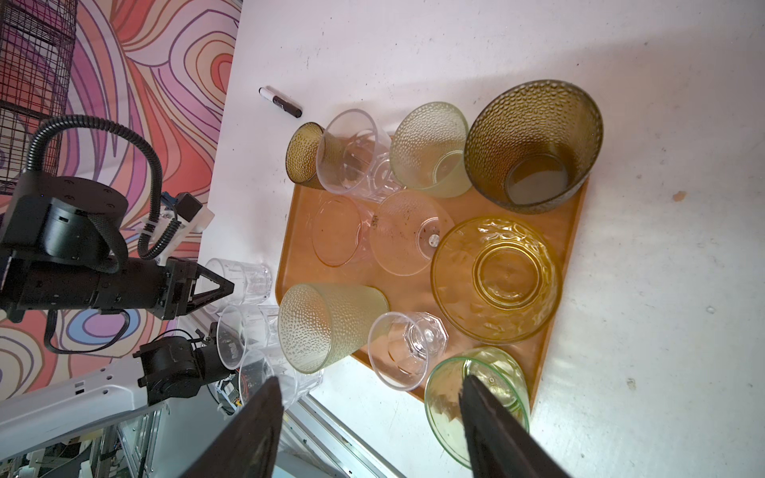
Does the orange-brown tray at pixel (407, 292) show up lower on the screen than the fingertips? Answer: no
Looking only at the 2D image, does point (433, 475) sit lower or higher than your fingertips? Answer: lower
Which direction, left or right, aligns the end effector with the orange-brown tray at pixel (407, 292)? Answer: right
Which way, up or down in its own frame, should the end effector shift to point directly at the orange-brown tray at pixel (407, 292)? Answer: down
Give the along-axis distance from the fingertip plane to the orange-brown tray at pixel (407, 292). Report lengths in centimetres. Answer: 19.5
